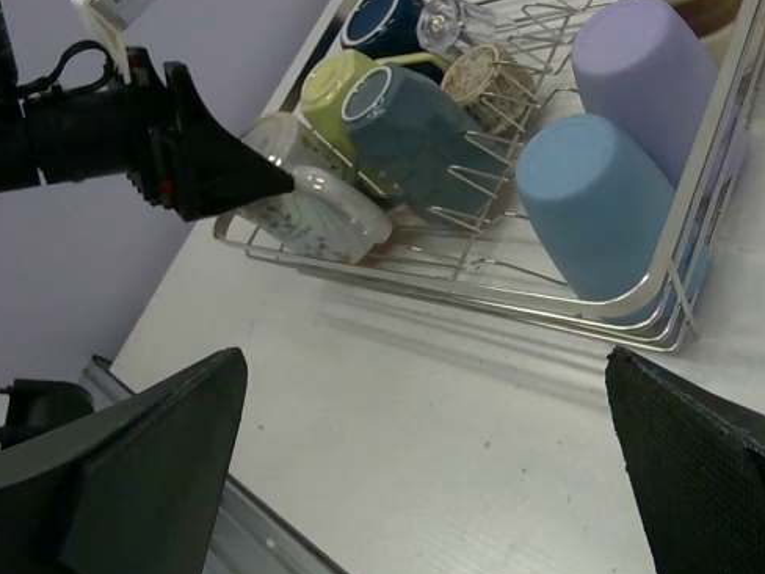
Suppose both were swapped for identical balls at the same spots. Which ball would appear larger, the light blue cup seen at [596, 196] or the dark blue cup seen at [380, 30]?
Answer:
The light blue cup
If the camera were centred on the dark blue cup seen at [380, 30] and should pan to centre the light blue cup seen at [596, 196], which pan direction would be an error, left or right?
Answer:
Left
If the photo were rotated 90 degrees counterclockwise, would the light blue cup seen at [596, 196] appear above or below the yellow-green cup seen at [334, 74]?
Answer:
Above
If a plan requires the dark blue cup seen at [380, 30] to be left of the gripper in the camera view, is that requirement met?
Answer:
Yes
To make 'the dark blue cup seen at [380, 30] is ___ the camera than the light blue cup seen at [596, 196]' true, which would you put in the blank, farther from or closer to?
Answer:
Farther from
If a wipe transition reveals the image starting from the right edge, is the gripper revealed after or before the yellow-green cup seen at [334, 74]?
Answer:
Before
